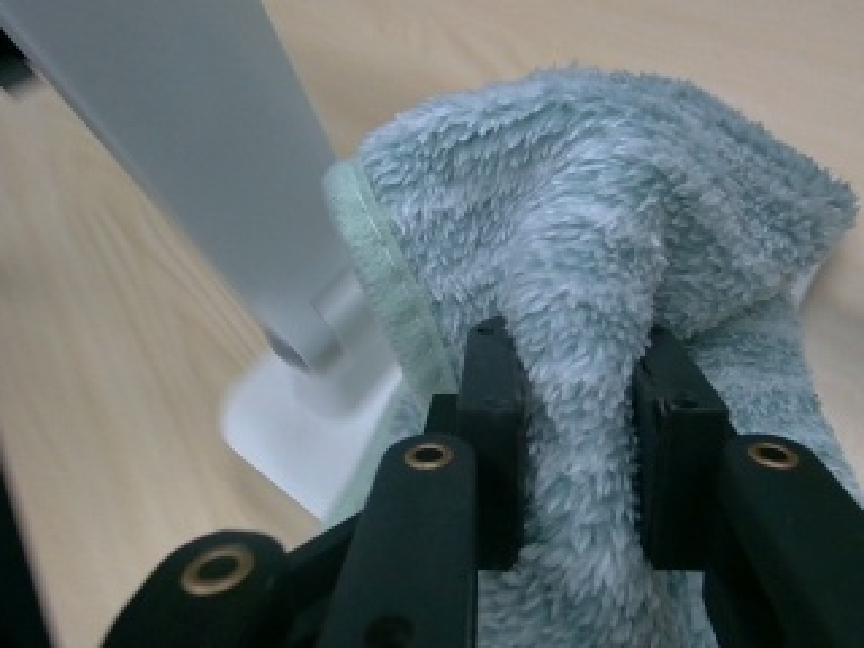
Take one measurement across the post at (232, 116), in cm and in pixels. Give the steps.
Actual size ≈ 3.6 cm
Edge pixels: (147, 190), (290, 67)
Size in the image = √((290 - 147)² + (190 - 67)²) = 189 px
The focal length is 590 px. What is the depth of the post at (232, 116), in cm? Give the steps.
Depth = focal length · actual size / size in the image = 590 · 3.6 / 189 = 11.2 cm
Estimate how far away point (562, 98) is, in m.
0.092
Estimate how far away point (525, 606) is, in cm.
7.9
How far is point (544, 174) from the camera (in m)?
0.095
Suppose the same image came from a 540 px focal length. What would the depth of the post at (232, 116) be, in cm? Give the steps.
Depth = focal length · actual size / size in the image = 540 · 3.6 / 189 = 10.3 cm
